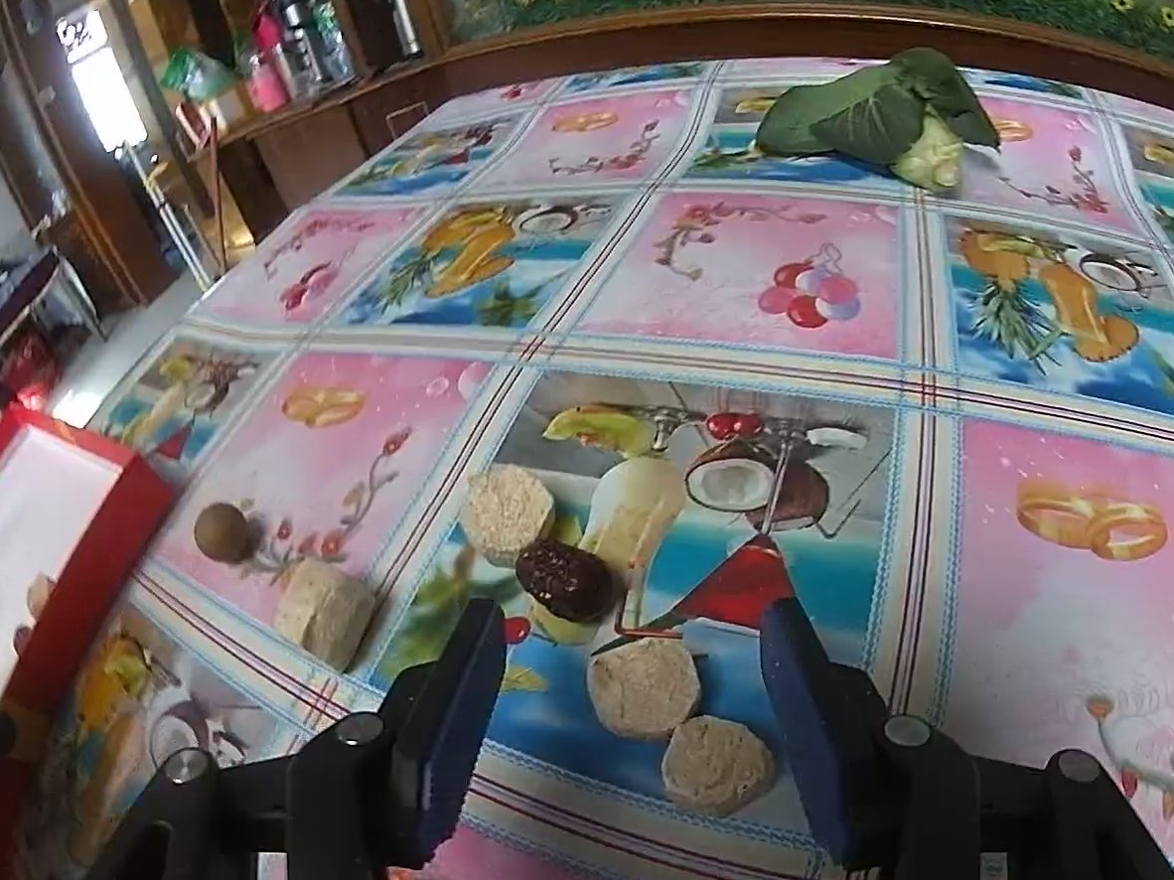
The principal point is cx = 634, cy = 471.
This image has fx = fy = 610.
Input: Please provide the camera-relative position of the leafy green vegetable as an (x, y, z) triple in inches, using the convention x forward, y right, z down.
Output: (10.5, 5.1, -7.2)
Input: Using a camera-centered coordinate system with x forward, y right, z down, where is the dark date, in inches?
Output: (5.7, -0.6, 1.1)
